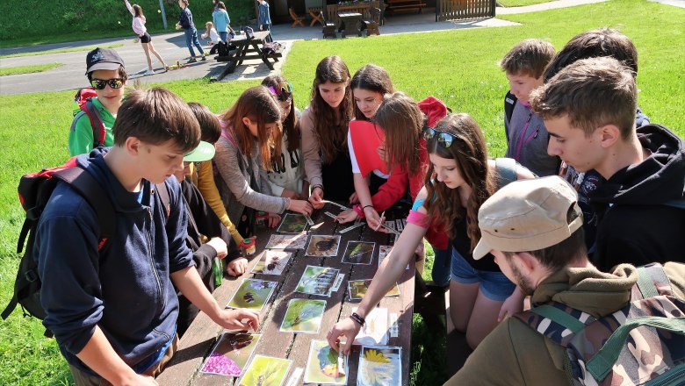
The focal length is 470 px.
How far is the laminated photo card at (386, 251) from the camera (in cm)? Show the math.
Edge pixels: (378, 266), (409, 266)
Real span ~ 19.9 cm
Apparent span = 409 - 378 = 31 px
Distance from the camera = focal length * real span / apparent span = 470 * 19.9 / 31 = 301.7 cm
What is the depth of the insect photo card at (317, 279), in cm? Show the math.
Edge pixels: (294, 291), (339, 270)
Real span ~ 28.7 cm
Apparent span = sqrt((339 - 294)**2 + (291 - 270)**2) = 50 px
Distance from the camera = focal length * real span / apparent span = 470 * 28.7 / 50 = 269.8 cm
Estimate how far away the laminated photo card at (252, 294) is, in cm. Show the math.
Edge pixels: (226, 306), (277, 282)
Real span ~ 32.1 cm
Apparent span = sqrt((277 - 226)**2 + (306 - 282)**2) = 56 px
Distance from the camera = focal length * real span / apparent span = 470 * 32.1 / 56 = 269.4 cm
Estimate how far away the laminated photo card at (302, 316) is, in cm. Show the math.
Edge pixels: (279, 331), (326, 301)
Real span ~ 28.8 cm
Apparent span = sqrt((326 - 279)**2 + (331 - 301)**2) = 56 px
Distance from the camera = focal length * real span / apparent span = 470 * 28.8 / 56 = 241.7 cm
